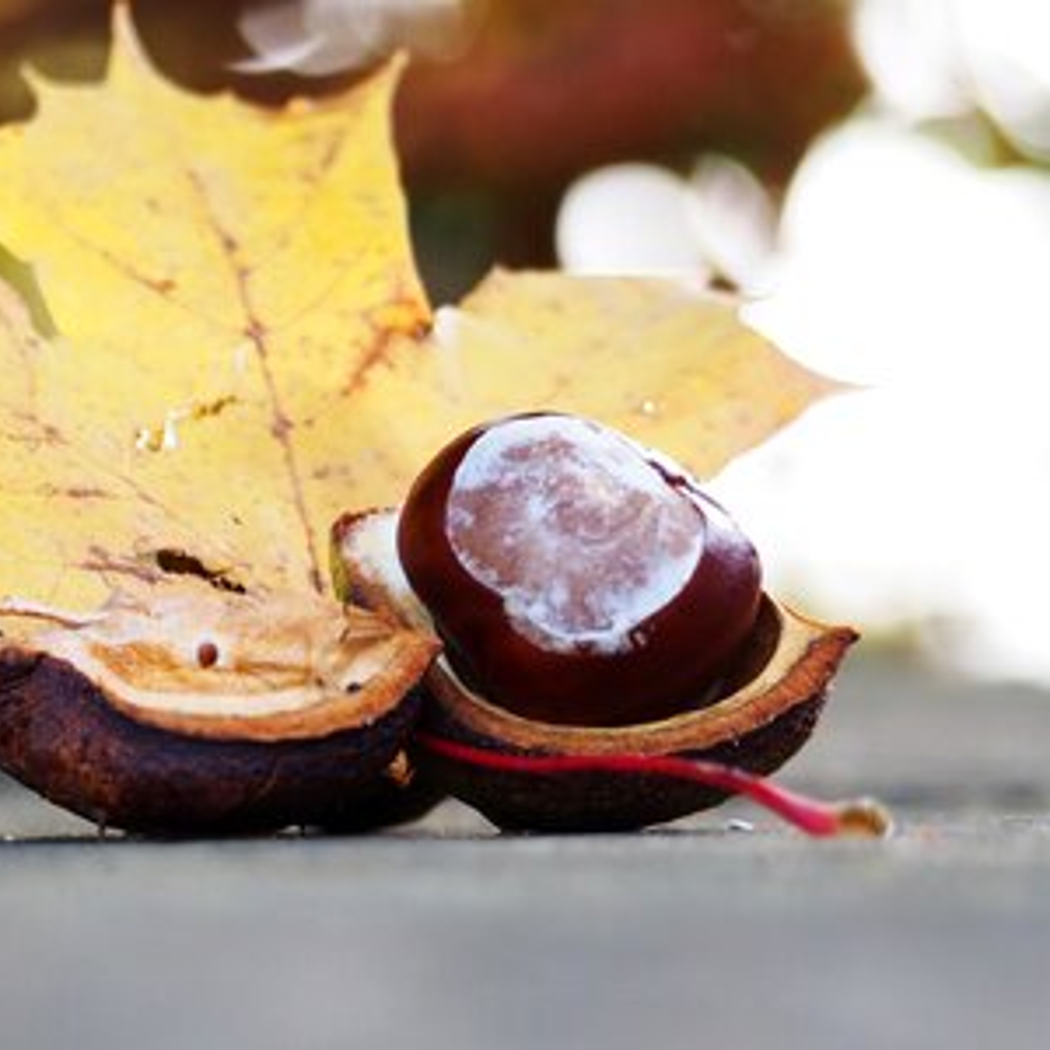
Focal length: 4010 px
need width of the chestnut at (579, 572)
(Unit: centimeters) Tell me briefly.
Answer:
The real width of the chestnut at (579, 572) is roughly 3.2 cm.
